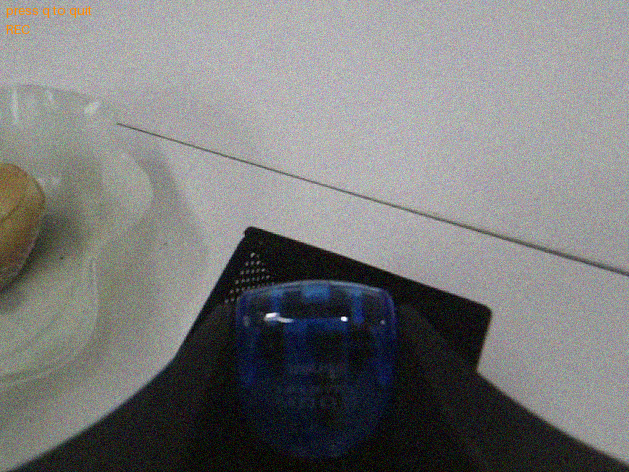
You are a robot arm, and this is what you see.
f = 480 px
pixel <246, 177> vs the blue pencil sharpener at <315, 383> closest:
blue pencil sharpener at <315, 383>
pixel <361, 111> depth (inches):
12.0
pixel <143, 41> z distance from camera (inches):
15.5
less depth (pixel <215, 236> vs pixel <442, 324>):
pixel <442, 324>
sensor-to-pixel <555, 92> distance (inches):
11.1
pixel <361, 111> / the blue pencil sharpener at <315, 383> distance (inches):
9.0
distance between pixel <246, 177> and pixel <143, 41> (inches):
7.0
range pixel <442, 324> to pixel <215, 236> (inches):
7.1
